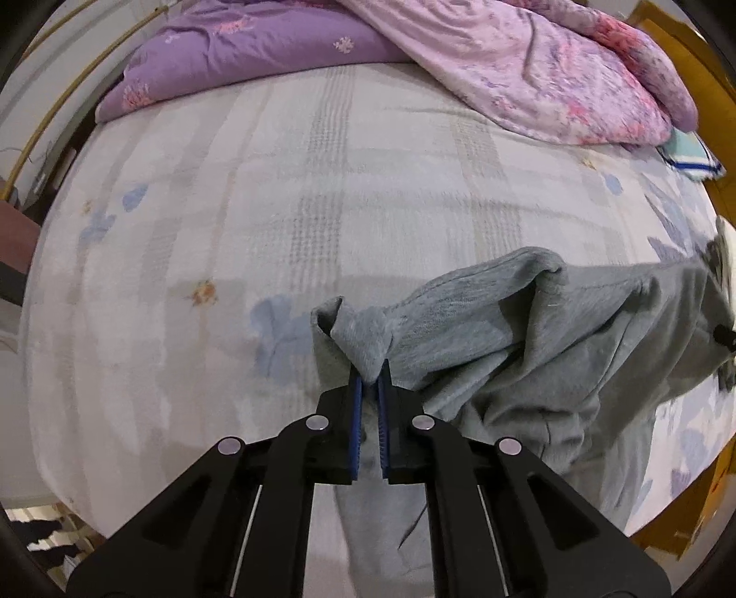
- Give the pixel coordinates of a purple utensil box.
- Not visible.
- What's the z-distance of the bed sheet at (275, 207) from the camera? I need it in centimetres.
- 32.5 centimeters.
